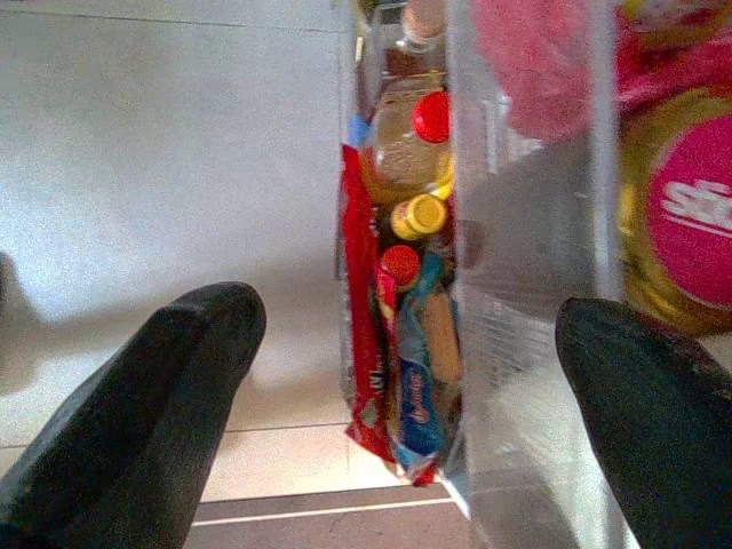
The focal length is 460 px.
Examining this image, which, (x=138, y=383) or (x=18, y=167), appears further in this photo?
(x=18, y=167)

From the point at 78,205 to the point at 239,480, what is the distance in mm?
480

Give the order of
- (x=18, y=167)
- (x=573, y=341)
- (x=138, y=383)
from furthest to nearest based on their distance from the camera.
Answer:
1. (x=18, y=167)
2. (x=573, y=341)
3. (x=138, y=383)

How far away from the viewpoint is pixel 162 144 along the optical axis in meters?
0.67

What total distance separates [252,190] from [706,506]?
0.69 m

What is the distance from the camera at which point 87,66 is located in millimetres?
652

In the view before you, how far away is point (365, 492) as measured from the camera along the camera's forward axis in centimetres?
76.2

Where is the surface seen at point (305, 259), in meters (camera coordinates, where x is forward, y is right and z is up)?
(0.711, -0.091, 0.018)

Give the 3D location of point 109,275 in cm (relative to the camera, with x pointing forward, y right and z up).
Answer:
(67.1, -37.2, -0.6)

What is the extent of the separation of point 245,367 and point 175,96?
2.252 feet

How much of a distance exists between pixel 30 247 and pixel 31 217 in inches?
1.66

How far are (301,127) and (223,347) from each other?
66.8cm

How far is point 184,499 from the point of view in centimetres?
7.0

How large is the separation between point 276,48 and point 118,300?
1.443 ft

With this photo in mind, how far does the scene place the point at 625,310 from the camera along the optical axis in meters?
0.09

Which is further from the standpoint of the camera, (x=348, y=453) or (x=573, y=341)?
(x=348, y=453)

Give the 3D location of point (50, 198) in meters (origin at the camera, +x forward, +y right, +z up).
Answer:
(0.654, -0.445, 0.103)

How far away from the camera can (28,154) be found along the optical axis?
0.65 meters

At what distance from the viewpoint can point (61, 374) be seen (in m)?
0.67

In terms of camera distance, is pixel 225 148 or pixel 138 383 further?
pixel 225 148

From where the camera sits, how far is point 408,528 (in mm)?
777

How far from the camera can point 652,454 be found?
70mm

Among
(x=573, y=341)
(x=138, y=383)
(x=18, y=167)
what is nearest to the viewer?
(x=138, y=383)
